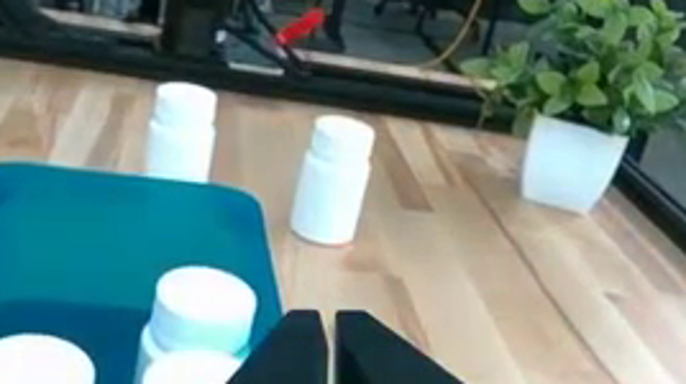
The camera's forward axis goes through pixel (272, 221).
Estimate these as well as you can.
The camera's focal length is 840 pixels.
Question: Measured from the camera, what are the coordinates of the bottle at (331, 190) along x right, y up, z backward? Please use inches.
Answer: (1.5, 0.6, -19.2)

